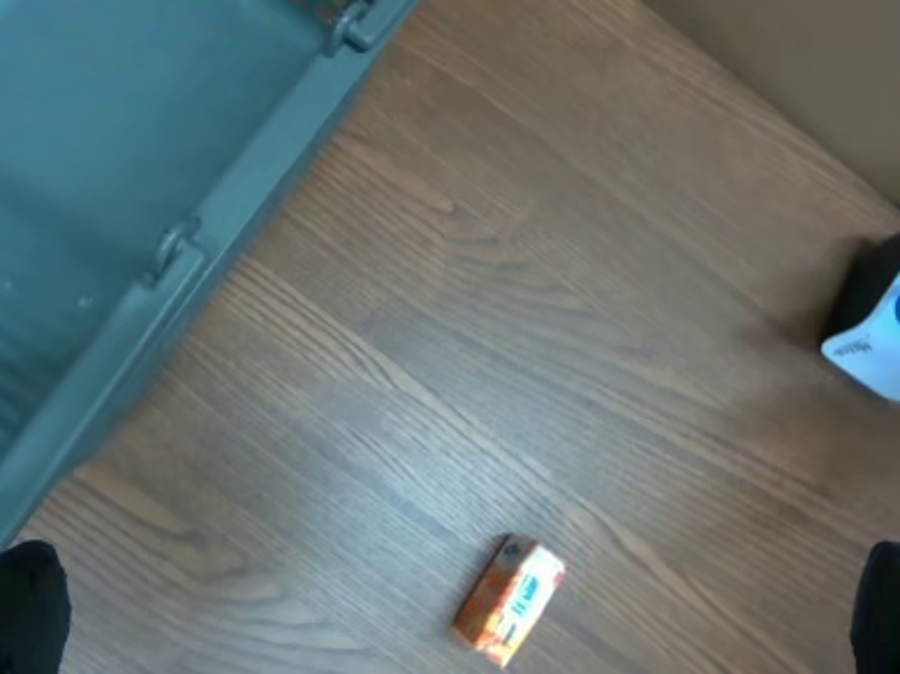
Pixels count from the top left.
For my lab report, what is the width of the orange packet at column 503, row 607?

Around 1.8 in.

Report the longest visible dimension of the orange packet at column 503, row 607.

Around 2.9 in.

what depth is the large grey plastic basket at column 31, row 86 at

Around 19.2 in.

